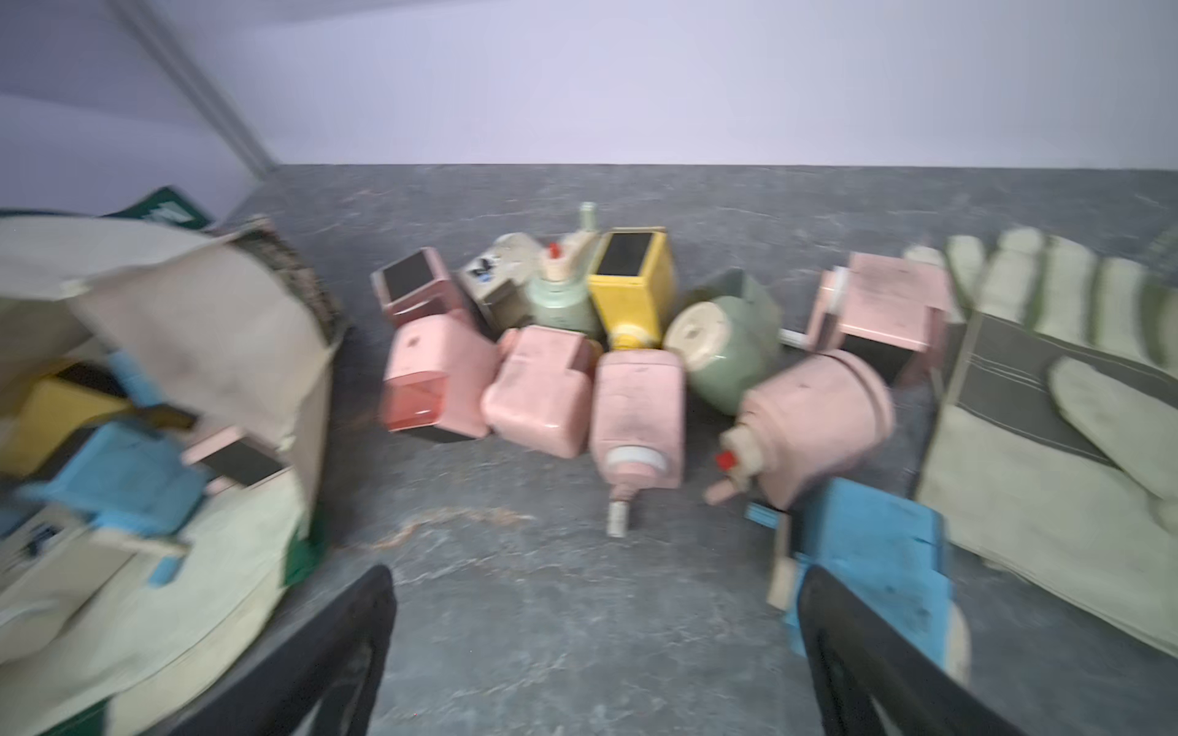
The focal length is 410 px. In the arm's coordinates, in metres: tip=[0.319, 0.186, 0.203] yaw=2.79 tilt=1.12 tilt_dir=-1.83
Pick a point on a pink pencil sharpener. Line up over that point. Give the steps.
Pink pencil sharpener: pixel (537, 400)
Spot straight below the gripper: (648, 654)
Offset right in the picture: about -0.062 m
Offset up in the picture: about 0.133 m
Picture right, in the arm's axes = (cos(yaw), sin(yaw)) = (cos(2.79), sin(2.79)) = (-0.939, 0.344)
Picture up, in the arm's axes = (-sin(yaw), cos(yaw)) = (-0.344, -0.939)
Move = offset right * picture right + offset up * picture up = -0.062 * (-0.939, 0.344) + 0.133 * (-0.344, -0.939) = (0.012, -0.146) m
Goal = tip + move = (0.319, 0.186) + (0.012, -0.146) = (0.331, 0.040) m
Distance to move = sqrt(0.012^2 + (-0.146)^2) = 0.146 m
Lined up before the move (within 0.02 m)? 0.146 >= 0.02, so no
